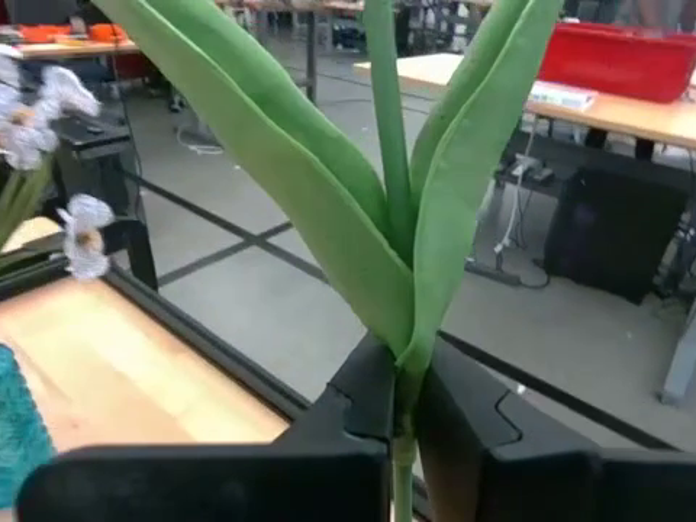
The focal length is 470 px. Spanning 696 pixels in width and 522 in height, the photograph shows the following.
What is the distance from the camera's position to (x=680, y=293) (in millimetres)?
2118

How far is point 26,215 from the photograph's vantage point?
10.93 inches

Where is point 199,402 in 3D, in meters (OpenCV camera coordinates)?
(-0.138, 0.131, 0.438)

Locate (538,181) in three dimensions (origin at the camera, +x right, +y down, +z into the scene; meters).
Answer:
(1.028, -0.425, 2.487)

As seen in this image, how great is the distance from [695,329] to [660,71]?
97.6 cm

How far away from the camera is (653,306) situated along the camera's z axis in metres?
2.087

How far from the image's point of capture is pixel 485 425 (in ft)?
0.204

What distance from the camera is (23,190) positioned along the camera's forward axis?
0.265 m

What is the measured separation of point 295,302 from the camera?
1940mm

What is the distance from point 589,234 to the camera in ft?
6.941

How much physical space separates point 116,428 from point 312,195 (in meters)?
0.405

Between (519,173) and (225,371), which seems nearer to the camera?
(225,371)

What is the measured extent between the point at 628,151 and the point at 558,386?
1229 millimetres

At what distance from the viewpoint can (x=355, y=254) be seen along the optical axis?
92 millimetres

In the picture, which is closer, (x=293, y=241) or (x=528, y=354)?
(x=528, y=354)

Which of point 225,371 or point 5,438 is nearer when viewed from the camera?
point 5,438

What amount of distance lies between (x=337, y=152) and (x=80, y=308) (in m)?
0.544
